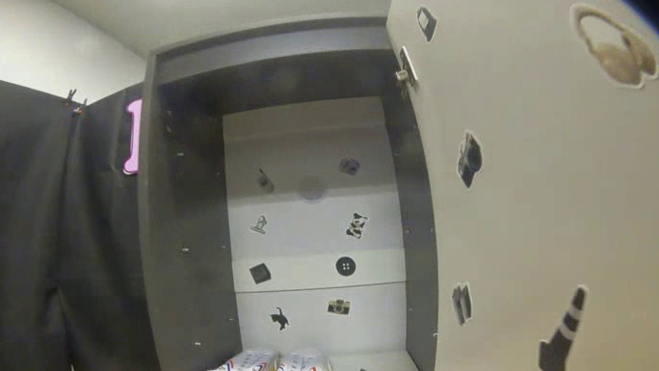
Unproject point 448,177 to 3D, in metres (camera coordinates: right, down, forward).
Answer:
(0.120, -0.014, 0.307)

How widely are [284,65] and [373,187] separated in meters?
0.320

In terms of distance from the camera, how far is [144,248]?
314 millimetres

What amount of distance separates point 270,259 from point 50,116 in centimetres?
99.1

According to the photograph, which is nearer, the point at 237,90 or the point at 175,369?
the point at 175,369

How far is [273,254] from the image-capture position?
0.595 meters

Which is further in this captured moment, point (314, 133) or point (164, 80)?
point (314, 133)

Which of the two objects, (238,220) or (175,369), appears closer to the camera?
(175,369)

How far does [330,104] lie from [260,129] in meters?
0.165

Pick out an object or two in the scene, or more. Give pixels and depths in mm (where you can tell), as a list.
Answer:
- dark grey shoe cabinet (185,224): 421 mm
- cabinet door (556,213)

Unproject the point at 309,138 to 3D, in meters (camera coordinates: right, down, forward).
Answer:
(-0.039, -0.116, 0.665)

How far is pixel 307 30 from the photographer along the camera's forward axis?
42.5cm

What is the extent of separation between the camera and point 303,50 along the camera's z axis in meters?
0.422

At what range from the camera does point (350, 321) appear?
1.816 feet

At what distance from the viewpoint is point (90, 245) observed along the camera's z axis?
70.1cm

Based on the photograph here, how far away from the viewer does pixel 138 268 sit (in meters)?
0.692

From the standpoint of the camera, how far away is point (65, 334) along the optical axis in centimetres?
58.7

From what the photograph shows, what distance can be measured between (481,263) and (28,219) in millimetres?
1077
